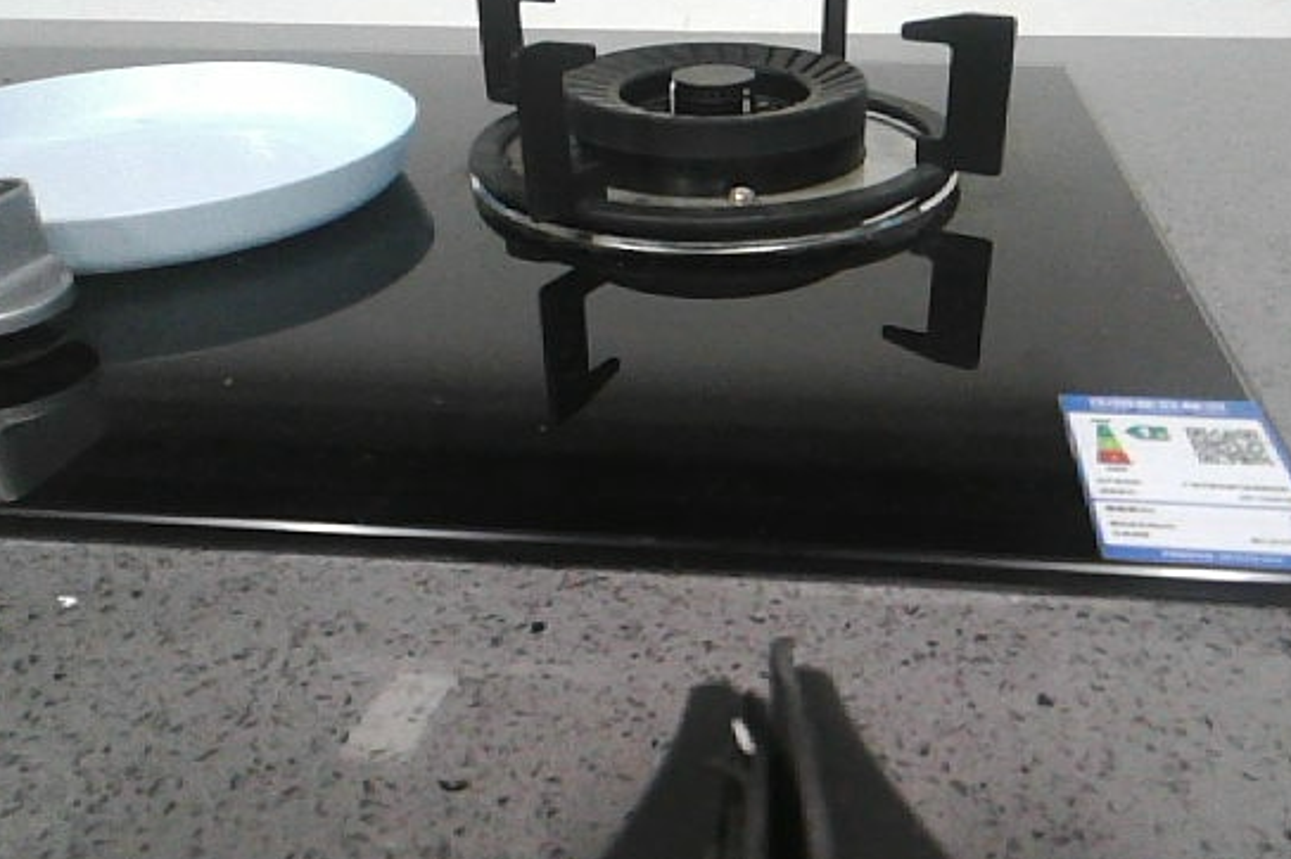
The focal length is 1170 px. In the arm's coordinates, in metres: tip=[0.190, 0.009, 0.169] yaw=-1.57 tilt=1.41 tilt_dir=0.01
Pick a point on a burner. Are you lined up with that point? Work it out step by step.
Burner: at (684, 150)
Where the gripper would land, going straight down: below the image
Offset right in the image: about -0.024 m
Offset up in the image: about 0.288 m
Image right, in the arm's axes = (cos(yaw), sin(yaw)) = (cos(-1.57), sin(-1.57)) = (0.001, -1.000)
Image up, in the arm's axes = (-sin(yaw), cos(yaw)) = (1.000, 0.001)
Move = offset right * image right + offset up * image up = -0.024 * (0.001, -1.000) + 0.288 * (1.000, 0.001) = (0.288, 0.024) m
New position = tip + move = (0.190, 0.009) + (0.288, 0.024) = (0.478, 0.033) m
Distance to move = sqrt(0.288^2 + 0.024^2) = 0.289 m
Lined up (within 0.02 m)? 0.289 >= 0.02, so no
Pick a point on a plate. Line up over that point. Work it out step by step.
Plate: at (176, 162)
Where the gripper would land, going straight down: below the image
Offset right in the image: about -0.211 m
Offset up in the image: about 0.336 m
Image right, in the arm's axes = (cos(yaw), sin(yaw)) = (cos(-1.57), sin(-1.57)) = (0.001, -1.000)
Image up, in the arm's axes = (-sin(yaw), cos(yaw)) = (1.000, 0.001)
Move = offset right * image right + offset up * image up = -0.211 * (0.001, -1.000) + 0.336 * (1.000, 0.001) = (0.336, 0.211) m
New position = tip + move = (0.190, 0.009) + (0.336, 0.211) = (0.526, 0.220) m
Distance to move = sqrt(0.336^2 + 0.211^2) = 0.397 m
Lined up already (within 0.02 m)? 0.397 >= 0.02, so no
